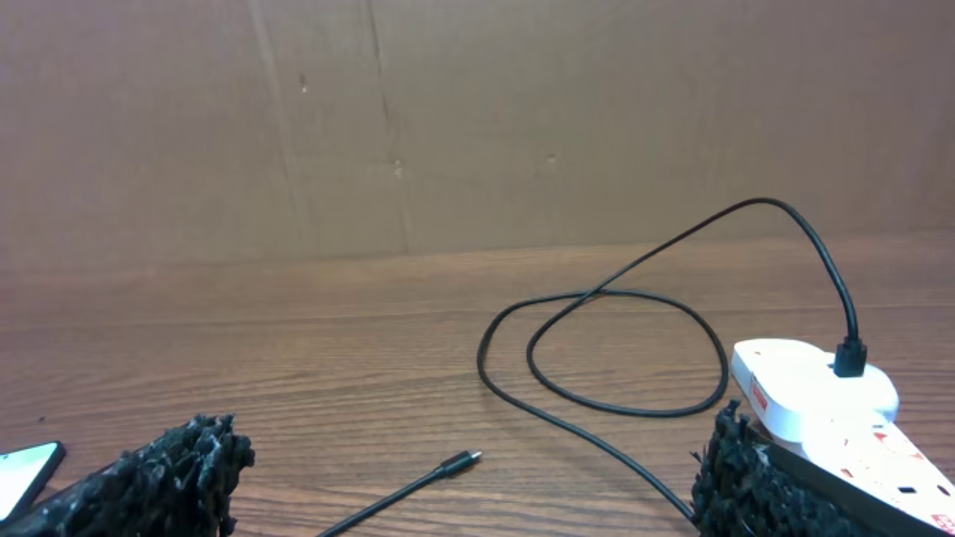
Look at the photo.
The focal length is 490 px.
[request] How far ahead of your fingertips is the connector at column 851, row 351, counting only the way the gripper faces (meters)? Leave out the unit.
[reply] 0.164
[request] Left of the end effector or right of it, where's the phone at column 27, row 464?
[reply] left
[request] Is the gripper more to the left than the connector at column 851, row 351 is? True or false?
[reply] True.
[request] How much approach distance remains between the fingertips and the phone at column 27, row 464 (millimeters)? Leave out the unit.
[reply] 187
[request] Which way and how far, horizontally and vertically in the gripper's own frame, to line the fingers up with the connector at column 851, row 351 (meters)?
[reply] 0.220 right / 0.090 down
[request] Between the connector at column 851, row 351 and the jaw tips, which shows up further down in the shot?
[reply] The jaw tips.
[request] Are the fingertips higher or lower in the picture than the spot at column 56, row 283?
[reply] Lower.
